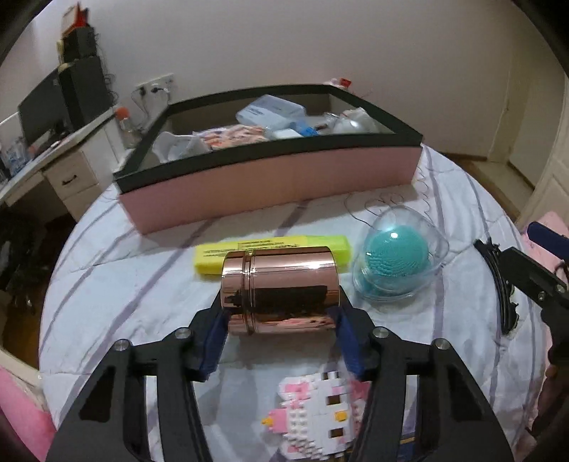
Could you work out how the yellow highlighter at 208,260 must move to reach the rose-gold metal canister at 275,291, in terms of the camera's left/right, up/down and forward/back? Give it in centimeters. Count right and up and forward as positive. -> [4.4, -0.8, -4.2]
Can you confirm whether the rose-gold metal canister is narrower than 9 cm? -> yes
